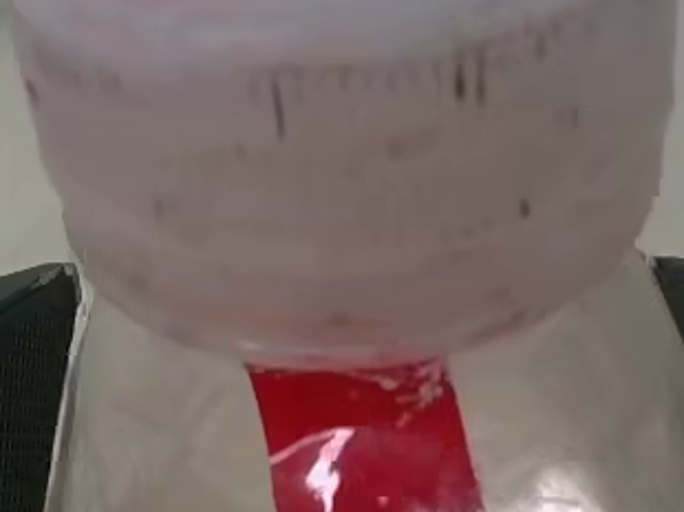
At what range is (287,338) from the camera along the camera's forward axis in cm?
6.9

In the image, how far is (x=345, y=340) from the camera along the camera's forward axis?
6.9 centimetres

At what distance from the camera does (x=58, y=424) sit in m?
0.085

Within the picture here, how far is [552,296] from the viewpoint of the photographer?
0.073 m
